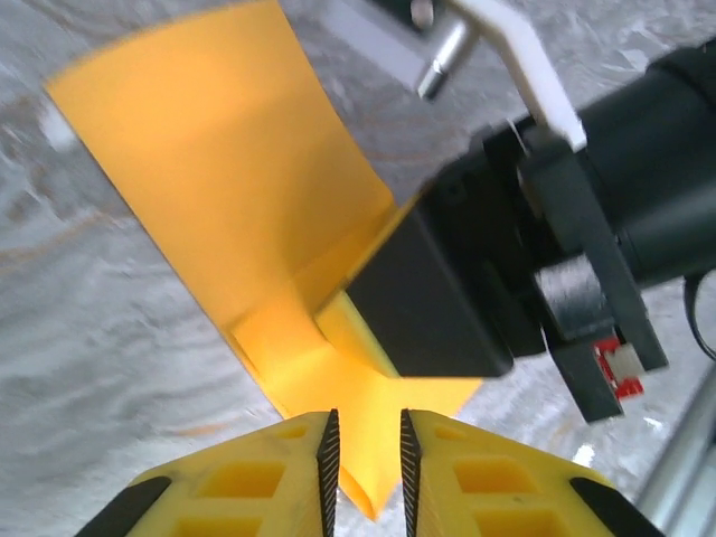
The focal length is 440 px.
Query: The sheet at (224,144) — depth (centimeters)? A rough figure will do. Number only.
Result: 17
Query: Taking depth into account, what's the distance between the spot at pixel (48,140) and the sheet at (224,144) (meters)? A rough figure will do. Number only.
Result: 0.06
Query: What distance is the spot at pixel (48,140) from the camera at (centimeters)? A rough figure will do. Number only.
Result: 14
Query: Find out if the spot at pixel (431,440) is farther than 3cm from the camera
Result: Yes
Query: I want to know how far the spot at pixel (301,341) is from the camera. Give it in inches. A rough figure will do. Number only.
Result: 7
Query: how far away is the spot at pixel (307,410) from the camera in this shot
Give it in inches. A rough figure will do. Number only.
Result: 7
